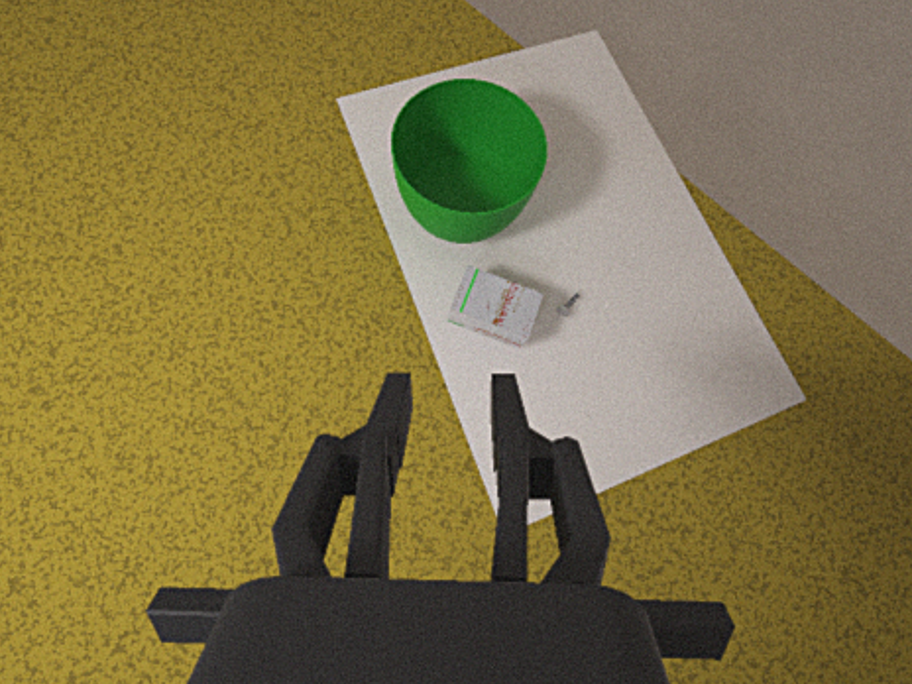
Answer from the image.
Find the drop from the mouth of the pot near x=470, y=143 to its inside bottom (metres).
0.083 meters
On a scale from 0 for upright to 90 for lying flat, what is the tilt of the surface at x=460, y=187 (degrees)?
90°
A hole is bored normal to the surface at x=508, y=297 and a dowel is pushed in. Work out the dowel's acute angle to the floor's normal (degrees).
0°
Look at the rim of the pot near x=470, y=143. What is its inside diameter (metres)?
0.122 meters
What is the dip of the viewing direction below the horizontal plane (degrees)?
77°
